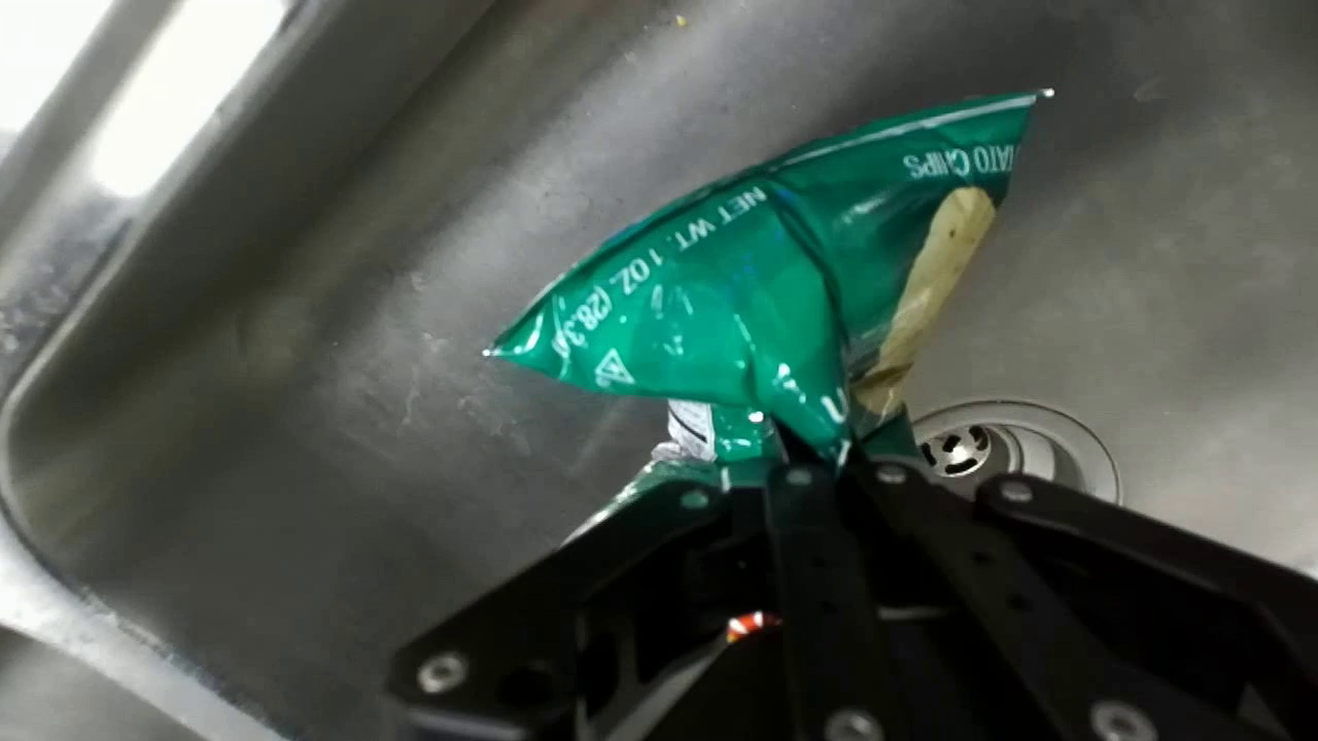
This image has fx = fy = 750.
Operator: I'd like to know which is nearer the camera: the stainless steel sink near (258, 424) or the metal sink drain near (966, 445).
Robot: The stainless steel sink.
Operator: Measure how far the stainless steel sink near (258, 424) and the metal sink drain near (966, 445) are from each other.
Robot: Around 0.295 m.
